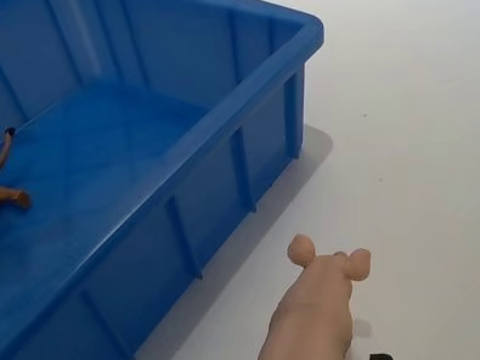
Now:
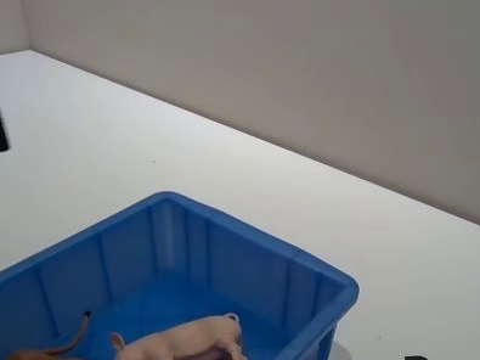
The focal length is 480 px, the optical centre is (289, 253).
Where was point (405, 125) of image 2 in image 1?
out of view
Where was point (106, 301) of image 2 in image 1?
[19, 119]
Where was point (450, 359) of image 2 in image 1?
[455, 125]
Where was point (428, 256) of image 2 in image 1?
[419, 22]
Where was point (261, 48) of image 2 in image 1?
out of view
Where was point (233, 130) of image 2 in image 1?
out of view
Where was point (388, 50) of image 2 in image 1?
out of view
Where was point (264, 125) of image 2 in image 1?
out of view
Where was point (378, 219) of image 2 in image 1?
out of view
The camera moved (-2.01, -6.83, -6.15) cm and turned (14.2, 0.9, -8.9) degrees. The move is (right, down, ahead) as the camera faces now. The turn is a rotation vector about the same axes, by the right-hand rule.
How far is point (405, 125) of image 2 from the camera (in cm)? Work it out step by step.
In image 1: out of view, so can't triangulate
Depth: about 52.1 cm
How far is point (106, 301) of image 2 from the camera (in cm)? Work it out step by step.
In image 1: (19, 119)
Lens distortion: small
With the camera's turn undone = (19, 119) rotated by (-14.2, -0.9, 8.9) degrees = (36, 202)
Disparity in y = 202 - 301 = -99 px
Pixels from centre = 202 - 253 = -51 px
Depth = (focal length * move down - pixels from centre * move ahead) / disparity = (480 * (-6.83) - (-51) * (-6.15)) / (-99) = (-3278.4 - 313.65) / (-99) = -3592.05 / (-99) = 36.3 cm
